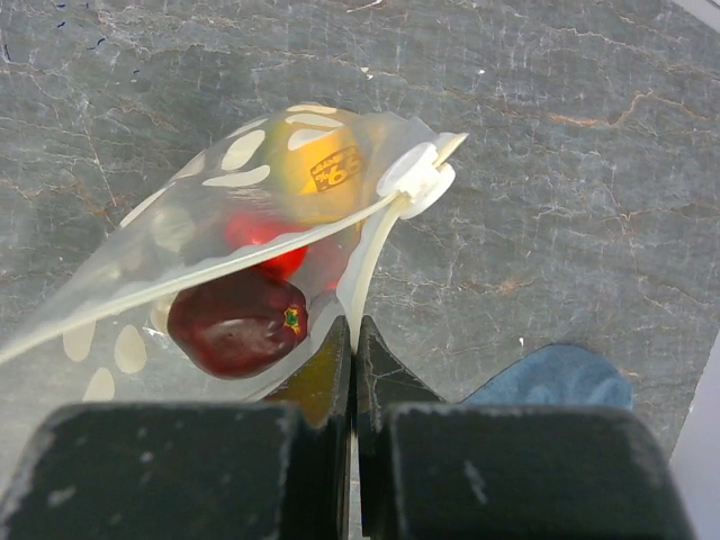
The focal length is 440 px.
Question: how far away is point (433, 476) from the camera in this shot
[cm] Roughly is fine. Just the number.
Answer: 3

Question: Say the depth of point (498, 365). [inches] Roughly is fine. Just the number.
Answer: 17

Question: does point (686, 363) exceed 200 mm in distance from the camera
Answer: yes

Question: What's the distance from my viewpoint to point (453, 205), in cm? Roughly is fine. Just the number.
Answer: 40

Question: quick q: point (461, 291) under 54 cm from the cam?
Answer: yes

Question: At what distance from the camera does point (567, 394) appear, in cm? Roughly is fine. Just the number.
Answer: 40

